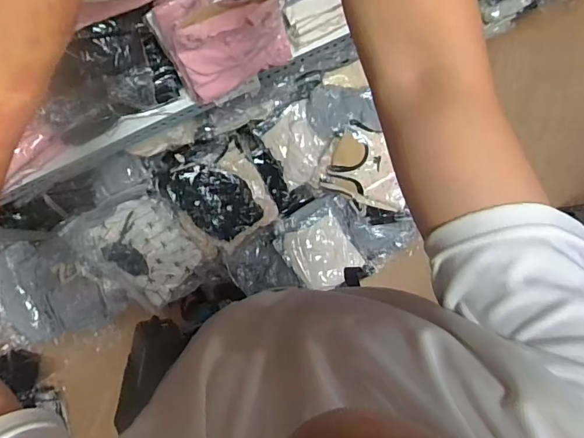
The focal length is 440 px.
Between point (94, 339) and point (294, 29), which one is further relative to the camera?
point (94, 339)

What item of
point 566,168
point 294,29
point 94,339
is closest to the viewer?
point 294,29

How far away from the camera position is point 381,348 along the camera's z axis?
29.7 cm

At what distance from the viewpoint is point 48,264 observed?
1158mm

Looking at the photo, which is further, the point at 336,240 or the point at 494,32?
the point at 494,32

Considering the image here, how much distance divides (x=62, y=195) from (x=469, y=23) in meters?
1.089

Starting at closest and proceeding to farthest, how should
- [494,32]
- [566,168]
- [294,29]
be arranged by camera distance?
[294,29] < [494,32] < [566,168]

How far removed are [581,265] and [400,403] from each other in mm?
141

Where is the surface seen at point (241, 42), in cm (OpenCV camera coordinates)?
(-8.6, -29.9, 75.4)

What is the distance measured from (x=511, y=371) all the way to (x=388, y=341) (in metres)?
0.078

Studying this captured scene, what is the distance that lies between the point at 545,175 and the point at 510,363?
174.5cm

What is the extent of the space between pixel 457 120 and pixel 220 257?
1119 millimetres

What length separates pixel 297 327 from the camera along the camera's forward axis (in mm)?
367

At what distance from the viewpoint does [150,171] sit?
1227 mm

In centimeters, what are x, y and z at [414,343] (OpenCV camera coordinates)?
(7.9, 8.1, 28.7)

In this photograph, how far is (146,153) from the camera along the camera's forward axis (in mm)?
1161

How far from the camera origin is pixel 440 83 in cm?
29.7

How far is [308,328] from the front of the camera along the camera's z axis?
357 mm

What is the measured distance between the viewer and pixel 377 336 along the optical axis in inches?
12.08

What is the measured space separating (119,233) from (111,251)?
52 mm

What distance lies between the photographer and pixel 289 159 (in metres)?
1.372

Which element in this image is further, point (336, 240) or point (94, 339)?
point (336, 240)

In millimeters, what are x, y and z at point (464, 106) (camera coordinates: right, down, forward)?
(114, -74, 295)
